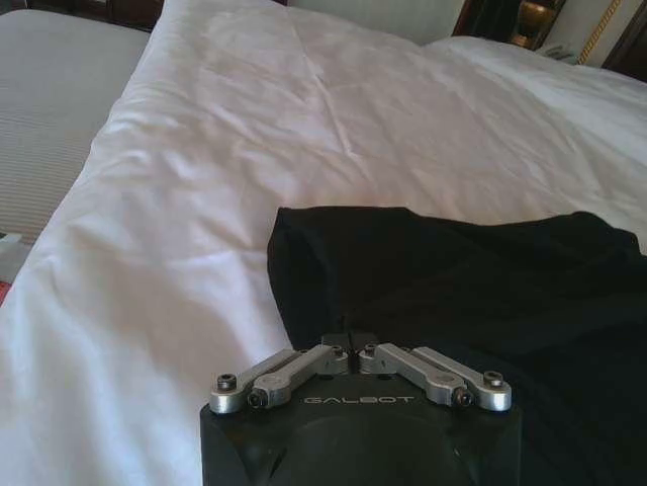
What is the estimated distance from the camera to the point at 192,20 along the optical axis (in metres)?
0.965

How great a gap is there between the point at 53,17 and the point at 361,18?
8.689ft

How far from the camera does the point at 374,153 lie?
0.569 metres

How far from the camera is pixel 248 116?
57.0 cm

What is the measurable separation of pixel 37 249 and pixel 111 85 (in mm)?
816

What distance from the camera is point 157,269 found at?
0.310m

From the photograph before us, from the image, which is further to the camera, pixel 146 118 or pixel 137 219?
pixel 146 118

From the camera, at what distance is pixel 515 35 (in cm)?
244.7

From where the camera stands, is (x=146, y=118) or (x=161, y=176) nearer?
(x=161, y=176)

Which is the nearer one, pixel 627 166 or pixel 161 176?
pixel 161 176

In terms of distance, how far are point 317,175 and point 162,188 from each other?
17.1 centimetres

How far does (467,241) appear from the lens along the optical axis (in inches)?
16.14

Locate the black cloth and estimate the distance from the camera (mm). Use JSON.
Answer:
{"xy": [475, 294], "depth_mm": 349}

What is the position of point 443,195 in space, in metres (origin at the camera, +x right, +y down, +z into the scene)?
(0.154, -0.069, 0.523)

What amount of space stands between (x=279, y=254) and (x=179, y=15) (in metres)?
0.939

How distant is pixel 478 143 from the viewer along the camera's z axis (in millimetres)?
749

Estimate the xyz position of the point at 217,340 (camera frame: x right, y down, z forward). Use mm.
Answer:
(-74, 63, 272)

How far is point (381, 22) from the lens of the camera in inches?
132.97
